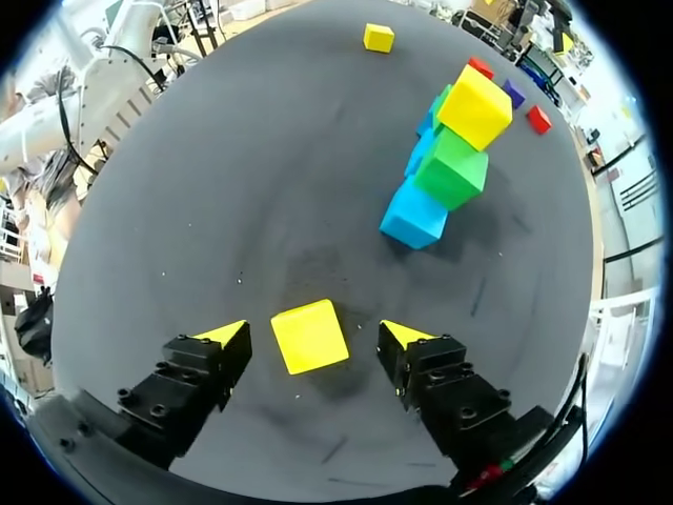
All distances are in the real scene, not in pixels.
point-to-point distance the point at column 250, row 380–the point at column 314, row 244:
10 cm.
the point at column 189, row 144 range from camera:
15 cm.
measured distance the point at column 288, row 355 to the point at column 255, row 382:
5 cm.
lens-to-point at column 255, row 382 distance:
12 cm.
